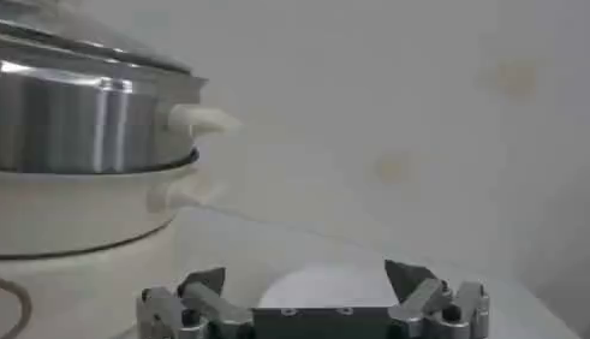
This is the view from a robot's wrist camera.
Range to the point at (x=571, y=59)?
=> 0.584 m
Range to the point at (x=188, y=262)?
=> 0.476 m
Range to the point at (x=333, y=60)?
=> 0.610 m
Range to the point at (x=589, y=108)?
=> 0.593 m
